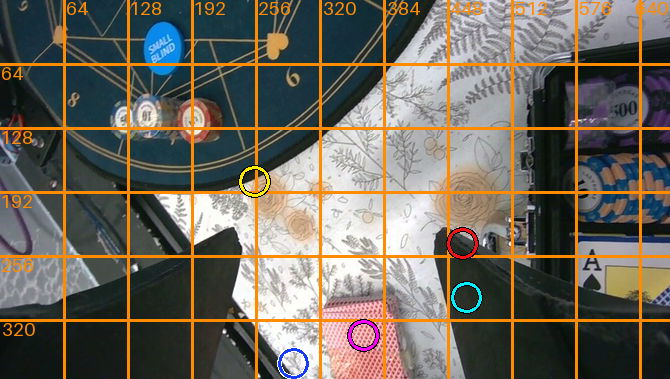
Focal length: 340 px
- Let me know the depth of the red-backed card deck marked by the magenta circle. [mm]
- Estimated at 272 millimetres.
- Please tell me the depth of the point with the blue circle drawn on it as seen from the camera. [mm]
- Approximately 329 millimetres.
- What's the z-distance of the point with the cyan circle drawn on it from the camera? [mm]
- Close to 112 millimetres.
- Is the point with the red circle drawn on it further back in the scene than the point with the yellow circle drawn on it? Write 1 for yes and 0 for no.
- 0
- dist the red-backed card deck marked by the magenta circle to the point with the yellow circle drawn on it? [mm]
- Best guess: 167 millimetres.
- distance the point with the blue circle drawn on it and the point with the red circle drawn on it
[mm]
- ~271 millimetres
